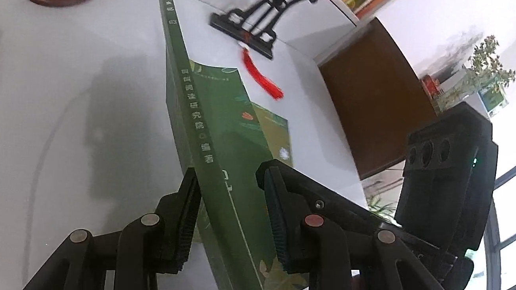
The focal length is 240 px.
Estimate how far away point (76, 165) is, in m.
0.19
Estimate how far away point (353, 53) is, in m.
0.63
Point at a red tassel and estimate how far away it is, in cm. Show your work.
Position in the image: (269, 86)
Edges: (242, 54), (279, 98)
Size in the image = √((279 - 242)² + (98 - 54)²) = 57 px
Physical size ≈ 10.7 cm
Distance = focal length · physical size / size in the image = 240 · 10.7 / 57 = 45.1 cm
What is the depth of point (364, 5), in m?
0.56
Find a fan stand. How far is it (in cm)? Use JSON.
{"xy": [231, 22], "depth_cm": 45.6}
